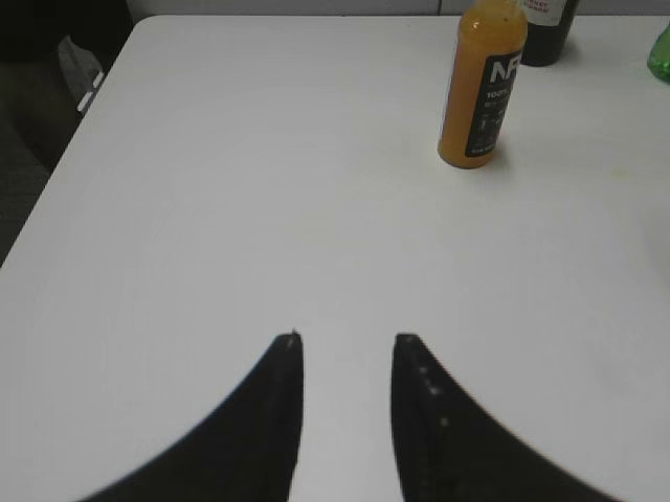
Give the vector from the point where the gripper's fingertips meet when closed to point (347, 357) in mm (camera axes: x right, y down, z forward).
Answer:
(3, 45, 207)

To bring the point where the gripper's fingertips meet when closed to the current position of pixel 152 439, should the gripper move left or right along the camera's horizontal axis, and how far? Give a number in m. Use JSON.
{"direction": "left", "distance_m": 0.110}

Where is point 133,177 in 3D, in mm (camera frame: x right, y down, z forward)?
(-177, -51, 446)

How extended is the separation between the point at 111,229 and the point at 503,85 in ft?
1.032

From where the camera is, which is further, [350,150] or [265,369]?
[350,150]

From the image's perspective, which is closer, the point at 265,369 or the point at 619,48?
the point at 265,369

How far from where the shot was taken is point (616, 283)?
0.352 m

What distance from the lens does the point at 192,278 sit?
0.373 meters

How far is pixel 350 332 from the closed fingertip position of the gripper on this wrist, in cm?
22.1

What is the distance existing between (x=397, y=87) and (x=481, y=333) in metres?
0.278

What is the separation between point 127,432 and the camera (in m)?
0.303

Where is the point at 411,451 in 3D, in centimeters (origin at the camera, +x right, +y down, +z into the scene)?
(1.3, 3.9, 9.4)

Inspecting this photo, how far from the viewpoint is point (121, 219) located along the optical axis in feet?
1.360

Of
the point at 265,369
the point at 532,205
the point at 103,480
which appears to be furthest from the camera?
the point at 532,205

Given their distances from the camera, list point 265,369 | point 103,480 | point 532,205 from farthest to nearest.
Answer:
point 532,205 > point 103,480 > point 265,369

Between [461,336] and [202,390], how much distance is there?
0.546 ft

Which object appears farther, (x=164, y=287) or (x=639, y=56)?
(x=639, y=56)

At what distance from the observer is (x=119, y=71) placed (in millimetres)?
558

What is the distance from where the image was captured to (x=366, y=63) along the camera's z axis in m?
0.541

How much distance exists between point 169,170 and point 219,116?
0.082 meters

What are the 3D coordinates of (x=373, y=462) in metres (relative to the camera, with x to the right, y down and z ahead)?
(0.019, 0.126, 0.287)

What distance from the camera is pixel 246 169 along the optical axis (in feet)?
1.461

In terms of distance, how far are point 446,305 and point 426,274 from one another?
29mm

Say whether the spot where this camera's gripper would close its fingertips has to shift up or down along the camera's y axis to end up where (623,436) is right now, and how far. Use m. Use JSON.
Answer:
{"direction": "down", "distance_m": 0.079}

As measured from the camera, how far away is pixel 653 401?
300 millimetres

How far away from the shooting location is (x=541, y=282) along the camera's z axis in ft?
1.168

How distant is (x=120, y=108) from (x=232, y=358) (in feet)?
1.024
